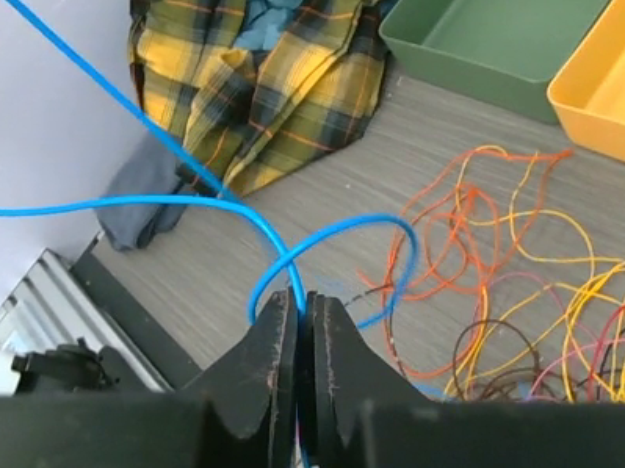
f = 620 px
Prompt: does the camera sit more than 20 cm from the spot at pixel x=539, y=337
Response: yes

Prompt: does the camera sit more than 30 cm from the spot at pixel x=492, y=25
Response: yes

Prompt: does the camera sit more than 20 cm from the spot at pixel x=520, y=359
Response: yes

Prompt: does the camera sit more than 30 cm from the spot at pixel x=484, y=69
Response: yes

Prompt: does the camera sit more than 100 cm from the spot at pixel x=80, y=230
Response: no

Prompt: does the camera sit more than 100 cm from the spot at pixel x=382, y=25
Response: no

